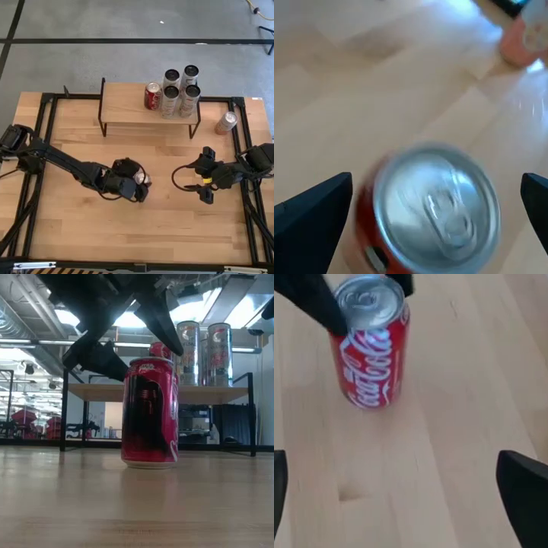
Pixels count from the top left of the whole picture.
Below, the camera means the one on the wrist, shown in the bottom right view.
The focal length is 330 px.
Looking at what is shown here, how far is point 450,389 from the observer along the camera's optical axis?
35.8 centimetres

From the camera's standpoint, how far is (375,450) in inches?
12.69

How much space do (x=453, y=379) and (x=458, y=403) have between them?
0.092 ft

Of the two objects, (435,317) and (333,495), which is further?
(435,317)

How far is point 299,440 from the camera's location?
32.1cm

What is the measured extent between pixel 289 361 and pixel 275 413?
64mm

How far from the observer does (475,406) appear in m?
0.351

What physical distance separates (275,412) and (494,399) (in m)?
0.225

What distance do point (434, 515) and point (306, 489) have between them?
11.8 centimetres

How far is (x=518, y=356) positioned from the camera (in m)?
0.380

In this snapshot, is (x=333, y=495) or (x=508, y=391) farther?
(x=508, y=391)

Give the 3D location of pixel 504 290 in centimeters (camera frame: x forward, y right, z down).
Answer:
(42.2, 10.9, -14.5)

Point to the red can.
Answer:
[371,341]

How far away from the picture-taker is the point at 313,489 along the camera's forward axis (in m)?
0.301

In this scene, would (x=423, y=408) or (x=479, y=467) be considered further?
(x=423, y=408)

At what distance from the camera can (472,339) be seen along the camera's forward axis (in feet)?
1.272

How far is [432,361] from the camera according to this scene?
371mm

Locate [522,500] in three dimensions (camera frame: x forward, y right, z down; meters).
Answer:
(0.099, 0.031, 0.025)
